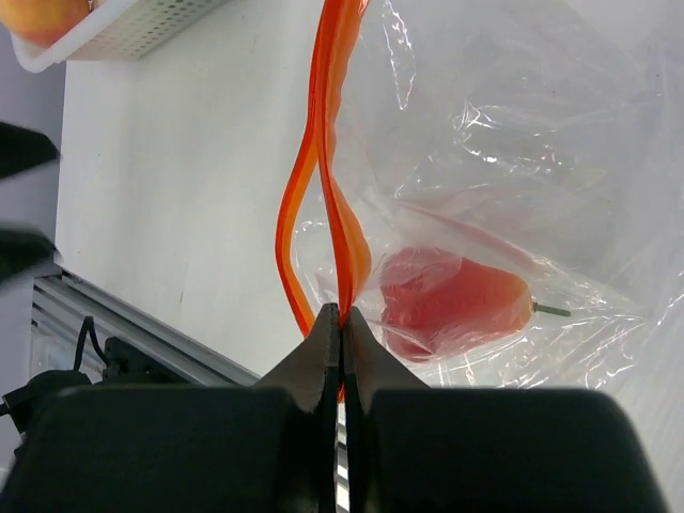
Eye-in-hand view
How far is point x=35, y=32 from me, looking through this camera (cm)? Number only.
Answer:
38.2
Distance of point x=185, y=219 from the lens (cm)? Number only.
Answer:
46.4
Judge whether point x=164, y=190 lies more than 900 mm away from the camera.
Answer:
No
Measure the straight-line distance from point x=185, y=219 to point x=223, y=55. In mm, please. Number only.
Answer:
176
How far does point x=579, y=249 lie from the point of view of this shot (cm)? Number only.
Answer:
27.5
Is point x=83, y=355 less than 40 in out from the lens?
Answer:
Yes
